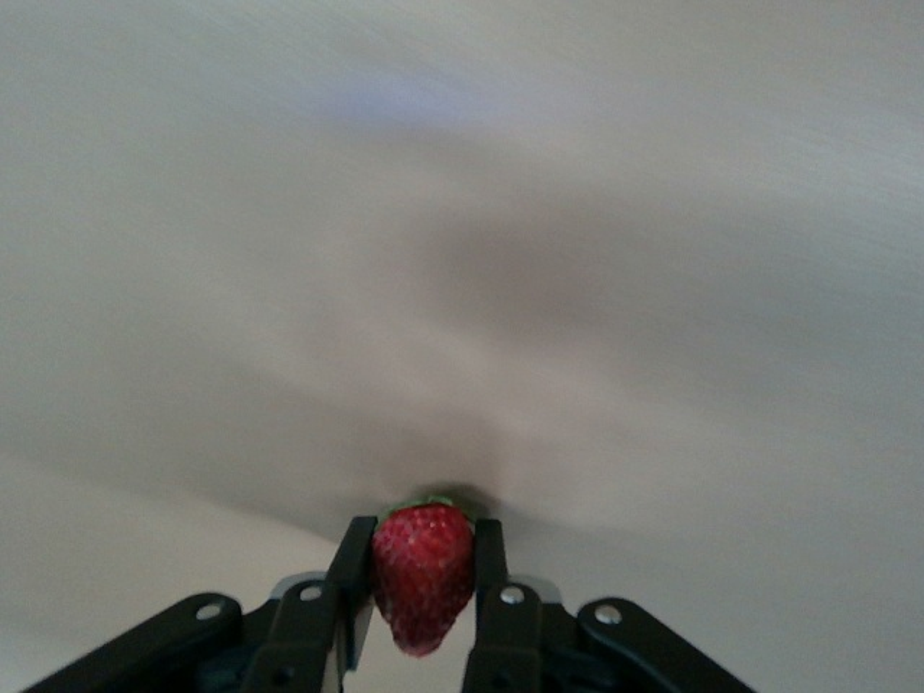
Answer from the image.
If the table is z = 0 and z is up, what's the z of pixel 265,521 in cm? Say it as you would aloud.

Zero centimetres.

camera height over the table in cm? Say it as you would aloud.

Thirteen centimetres.

